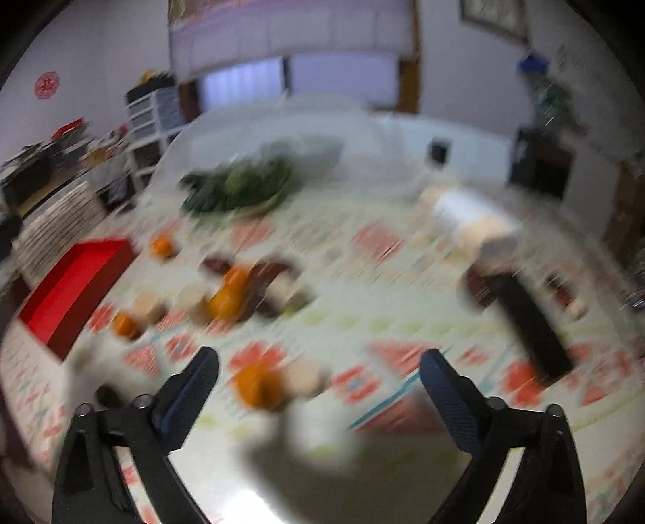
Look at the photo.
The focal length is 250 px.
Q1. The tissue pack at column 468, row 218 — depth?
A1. 10.4 in.

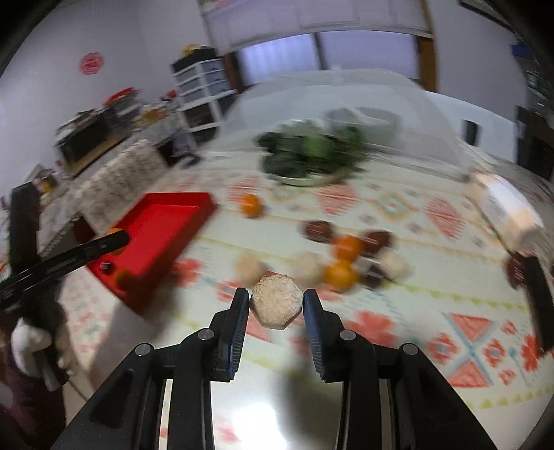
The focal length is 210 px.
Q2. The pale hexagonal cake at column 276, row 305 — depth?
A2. 4.5 in.

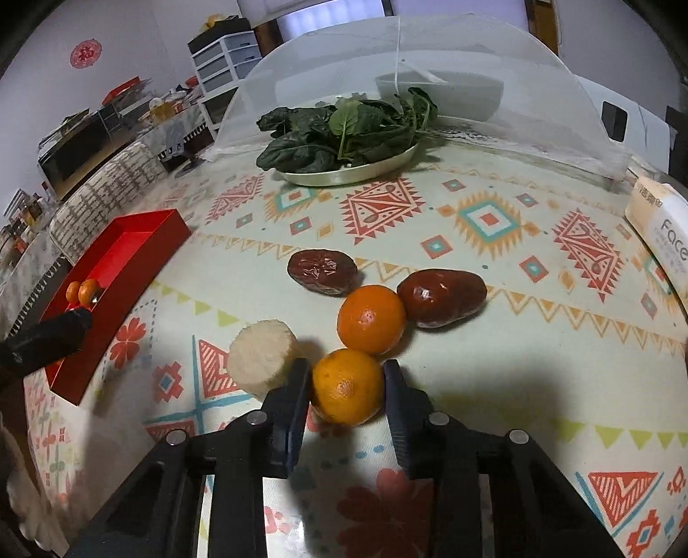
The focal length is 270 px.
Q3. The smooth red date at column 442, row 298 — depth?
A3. 4.7 in.

